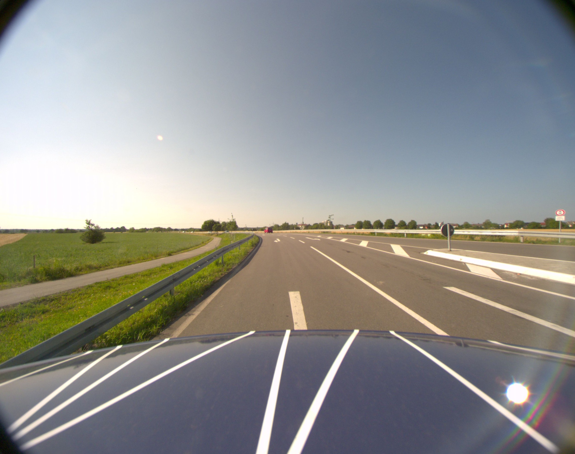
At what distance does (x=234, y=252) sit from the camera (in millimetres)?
12385

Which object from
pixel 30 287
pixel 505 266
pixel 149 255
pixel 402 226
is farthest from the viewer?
pixel 402 226

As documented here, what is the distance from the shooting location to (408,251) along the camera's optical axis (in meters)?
11.3

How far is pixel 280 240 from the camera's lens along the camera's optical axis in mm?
21451

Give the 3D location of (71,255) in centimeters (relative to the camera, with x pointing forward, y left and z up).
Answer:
(2029, 2181, -263)

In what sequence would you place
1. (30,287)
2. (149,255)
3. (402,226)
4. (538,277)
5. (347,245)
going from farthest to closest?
(402,226) > (149,255) > (347,245) > (30,287) > (538,277)

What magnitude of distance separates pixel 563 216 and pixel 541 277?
23.7 m

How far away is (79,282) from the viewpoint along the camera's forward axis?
9984 millimetres

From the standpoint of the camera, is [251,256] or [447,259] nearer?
[447,259]

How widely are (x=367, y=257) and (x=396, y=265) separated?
201cm

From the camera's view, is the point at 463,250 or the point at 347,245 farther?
the point at 347,245

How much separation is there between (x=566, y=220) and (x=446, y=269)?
23.8 metres

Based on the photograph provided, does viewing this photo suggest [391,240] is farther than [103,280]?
Yes

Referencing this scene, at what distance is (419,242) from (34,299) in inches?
819

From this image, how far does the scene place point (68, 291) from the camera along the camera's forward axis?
8.08m

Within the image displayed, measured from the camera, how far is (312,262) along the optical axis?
354 inches

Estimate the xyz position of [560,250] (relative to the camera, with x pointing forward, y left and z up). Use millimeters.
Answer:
(9790, -13203, -1015)

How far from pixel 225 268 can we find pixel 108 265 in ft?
42.2

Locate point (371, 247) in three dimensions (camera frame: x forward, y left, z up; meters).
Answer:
(13.15, -5.38, -1.22)

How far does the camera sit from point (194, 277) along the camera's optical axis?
561 centimetres

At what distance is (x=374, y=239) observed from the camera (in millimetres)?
19716

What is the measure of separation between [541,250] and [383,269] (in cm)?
945

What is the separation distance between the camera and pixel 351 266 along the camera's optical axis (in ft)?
26.3
